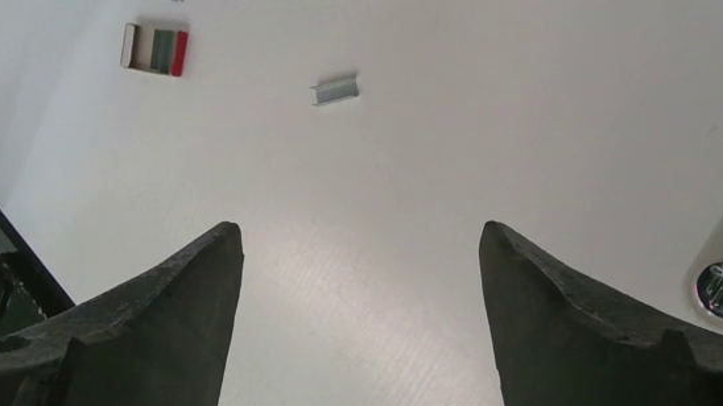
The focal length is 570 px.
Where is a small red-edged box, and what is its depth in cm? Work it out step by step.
Position in the image: (153, 50)
Edges: (151, 72), (157, 28)
Size in pixels = √((157 − 151)² + (72 − 28)²) = 44 px
Actual size ≈ 3.7 cm
Depth = focal length × actual size / size in pixels = 570 × 3.7 / 44 = 47.9 cm
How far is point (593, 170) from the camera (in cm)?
30.7
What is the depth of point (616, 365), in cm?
7.1
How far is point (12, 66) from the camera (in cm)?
59.7
